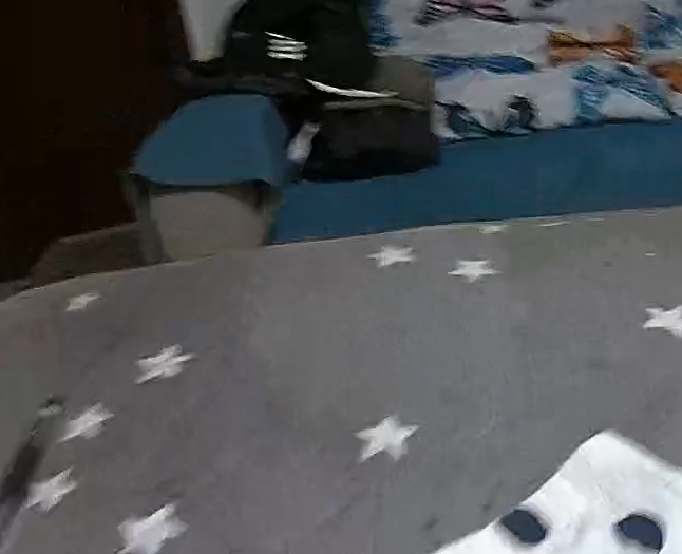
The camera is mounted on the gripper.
By my estimate, the point at column 4, row 129 is 2.3 m from the camera.
Looking through the camera, the point at column 433, row 72 is about 1.6 m away.
Measured from the camera, the point at column 275, row 122 is 1.4 m away.
Given the point at column 455, row 398 and the point at column 125, row 140, the farther one from the lens is the point at column 125, row 140.
Between the point at column 258, row 284 and the point at column 4, row 129, the distance is 2.2 m.
Along the camera's viewing axis, the point at column 100, row 11 is 2.1 m out.
From the viewpoint of this photo, the point at column 258, row 284 is 0.4 m away.
The Euclidean distance from the point at column 100, row 11 to the point at column 125, row 140 measures 0.4 m.
